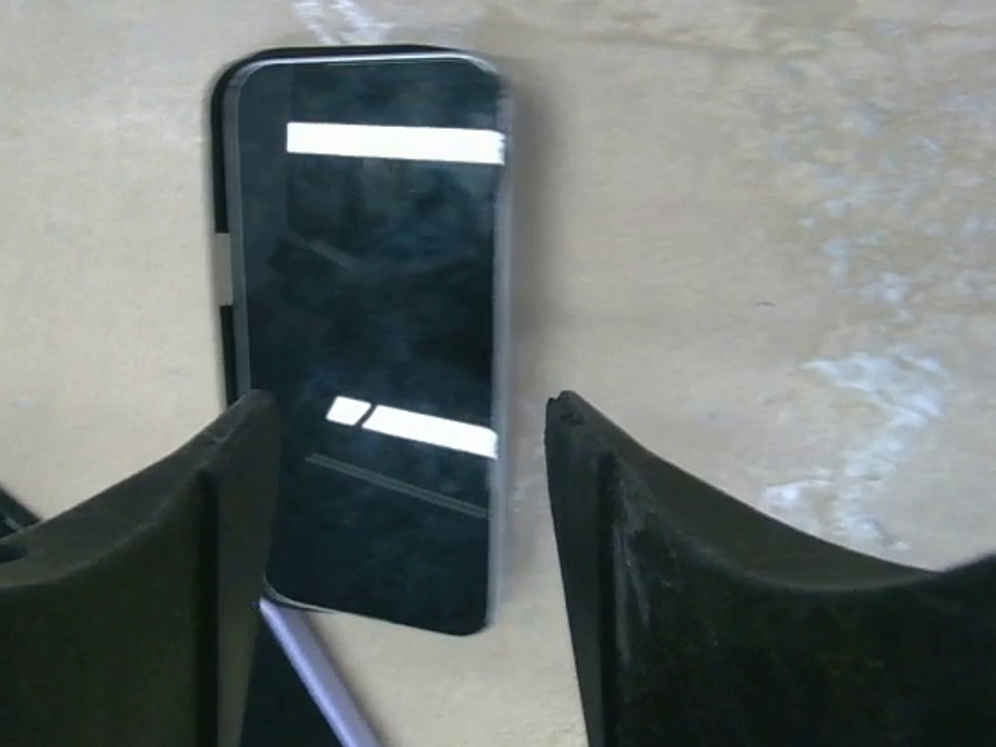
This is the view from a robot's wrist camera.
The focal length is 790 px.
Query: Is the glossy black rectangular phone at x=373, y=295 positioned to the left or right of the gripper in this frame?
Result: left
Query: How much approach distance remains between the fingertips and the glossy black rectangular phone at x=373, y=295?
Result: 4.7 centimetres
